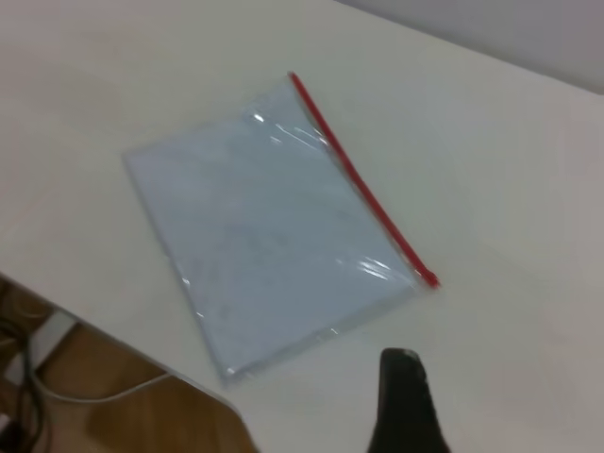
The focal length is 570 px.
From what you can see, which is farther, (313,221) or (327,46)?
(327,46)

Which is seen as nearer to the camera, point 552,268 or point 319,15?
point 552,268

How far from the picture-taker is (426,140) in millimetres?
693

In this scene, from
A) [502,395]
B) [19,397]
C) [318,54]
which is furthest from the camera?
[19,397]

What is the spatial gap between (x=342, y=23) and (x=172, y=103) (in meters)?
0.271

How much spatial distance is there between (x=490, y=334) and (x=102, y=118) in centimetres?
50.9

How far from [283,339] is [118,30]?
0.507 metres

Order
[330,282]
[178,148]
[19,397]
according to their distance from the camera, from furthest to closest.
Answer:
[19,397], [178,148], [330,282]

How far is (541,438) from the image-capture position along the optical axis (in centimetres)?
50.6

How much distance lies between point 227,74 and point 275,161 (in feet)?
0.528

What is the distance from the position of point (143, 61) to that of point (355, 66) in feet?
0.915

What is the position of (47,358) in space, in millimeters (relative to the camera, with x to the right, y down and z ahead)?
(-596, 304, 1387)

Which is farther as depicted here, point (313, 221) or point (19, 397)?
point (19, 397)

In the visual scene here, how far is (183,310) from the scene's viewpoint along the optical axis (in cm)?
56.9

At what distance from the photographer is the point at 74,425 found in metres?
1.303

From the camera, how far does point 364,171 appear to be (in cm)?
66.6

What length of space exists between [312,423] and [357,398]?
4.6 centimetres

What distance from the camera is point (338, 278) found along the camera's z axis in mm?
589

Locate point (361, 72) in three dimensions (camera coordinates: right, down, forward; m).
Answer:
(0.085, -0.209, 0.756)

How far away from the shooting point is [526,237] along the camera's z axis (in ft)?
2.031

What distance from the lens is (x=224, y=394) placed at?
0.525 meters

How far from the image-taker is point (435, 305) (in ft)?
1.884

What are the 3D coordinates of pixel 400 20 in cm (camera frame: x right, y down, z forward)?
(15.1, -30.7, 84.1)
